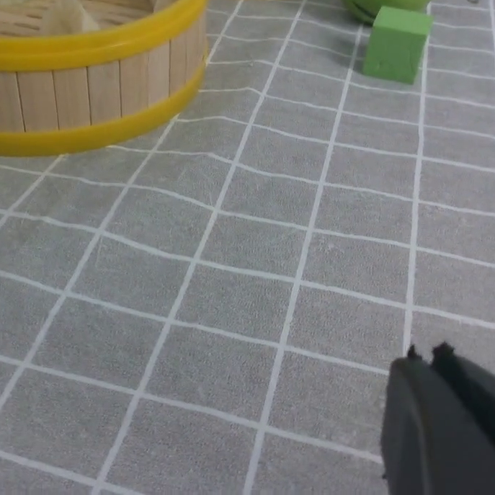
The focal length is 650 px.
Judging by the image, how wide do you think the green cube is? 3.4 centimeters
